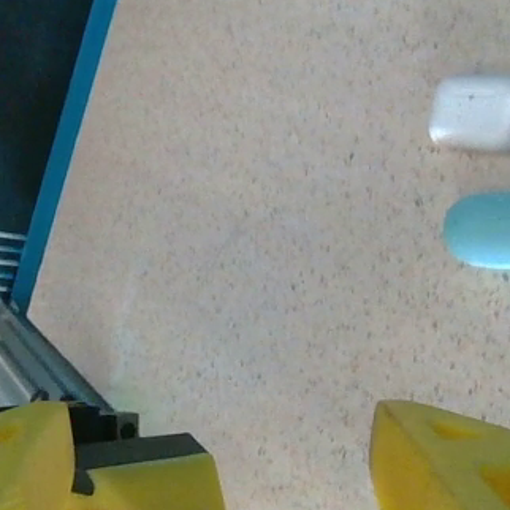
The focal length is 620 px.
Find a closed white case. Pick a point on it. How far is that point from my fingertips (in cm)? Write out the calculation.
Where the fingertips would meet: pixel (220, 431), depth ≈ 9.3 cm
Closed white case: pixel (482, 113), depth ≈ 35.3 cm
Forward = object depth - fingertip depth = 35.3 - 9.3 = 26.0 cm
Right of the fingertips ≈ 15.3 cm
Down from the fingertips ≈ -8.5 cm
Total distance = √(forward² + right² + down²) = √(26.0² + 15.3² + (-8.5)²) = 31.3 cm
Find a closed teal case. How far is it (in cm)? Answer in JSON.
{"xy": [502, 232], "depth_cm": 32.9}
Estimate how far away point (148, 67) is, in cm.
65.5
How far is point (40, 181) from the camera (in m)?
0.82
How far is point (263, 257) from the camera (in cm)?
48.9
